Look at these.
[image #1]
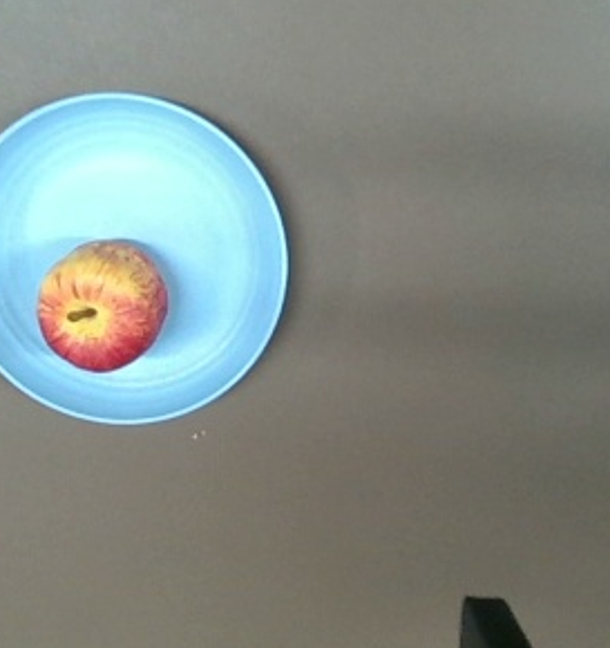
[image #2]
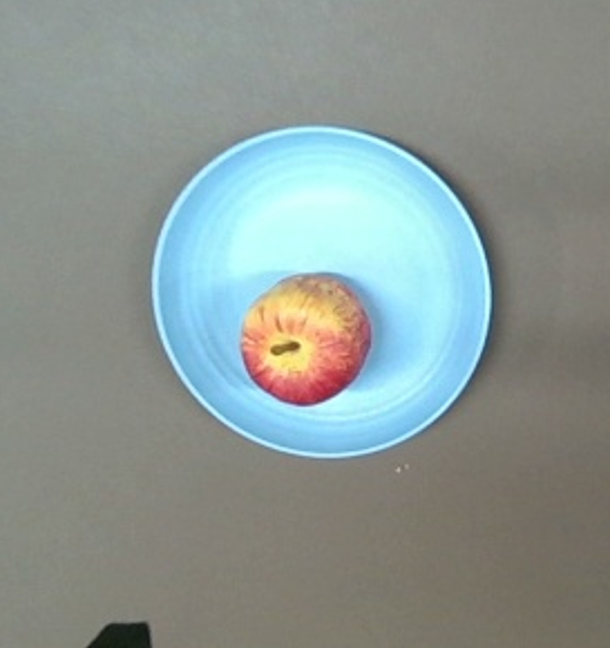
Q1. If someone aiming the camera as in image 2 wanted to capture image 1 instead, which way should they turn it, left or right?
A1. Right.

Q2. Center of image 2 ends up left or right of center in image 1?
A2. Left.

